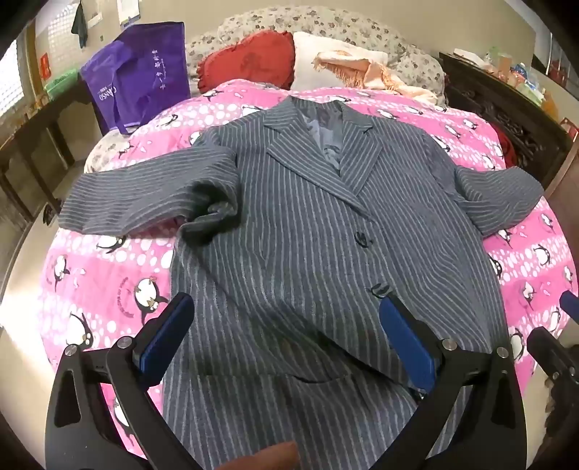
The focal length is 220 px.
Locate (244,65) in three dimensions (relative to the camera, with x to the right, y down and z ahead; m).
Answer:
(-0.163, -0.663, 0.666)

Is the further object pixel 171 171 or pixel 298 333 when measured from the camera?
pixel 171 171

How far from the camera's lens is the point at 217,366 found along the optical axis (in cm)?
16.6

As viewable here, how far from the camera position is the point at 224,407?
0.475 ft

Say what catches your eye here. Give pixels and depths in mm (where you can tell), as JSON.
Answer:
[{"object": "desk", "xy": [33, 145]}, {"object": "pink penguin duvet", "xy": [109, 275], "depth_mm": 211}, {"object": "peach scarf", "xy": [362, 72], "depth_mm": 607}, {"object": "red pillow", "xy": [250, 58], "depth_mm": 655}, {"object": "grey pinstriped jacket", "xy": [290, 217], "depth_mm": 265}, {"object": "white pillow", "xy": [305, 59], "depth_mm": 653}]

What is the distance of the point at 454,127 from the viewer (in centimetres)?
40.1

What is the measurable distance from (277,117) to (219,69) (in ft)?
2.033

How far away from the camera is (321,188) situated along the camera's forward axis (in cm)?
28.7

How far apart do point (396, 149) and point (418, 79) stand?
84.3 centimetres

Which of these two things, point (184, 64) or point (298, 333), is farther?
point (184, 64)

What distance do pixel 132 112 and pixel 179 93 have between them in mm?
169

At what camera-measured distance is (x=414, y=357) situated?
68mm

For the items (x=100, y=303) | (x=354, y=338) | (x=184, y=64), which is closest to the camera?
(x=354, y=338)

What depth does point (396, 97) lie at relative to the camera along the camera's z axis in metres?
0.481

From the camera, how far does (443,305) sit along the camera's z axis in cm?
18.8

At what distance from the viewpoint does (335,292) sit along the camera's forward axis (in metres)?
0.191

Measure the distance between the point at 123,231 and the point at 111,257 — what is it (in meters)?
0.039

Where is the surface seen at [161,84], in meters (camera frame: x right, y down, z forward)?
(-0.376, -0.457, 0.475)
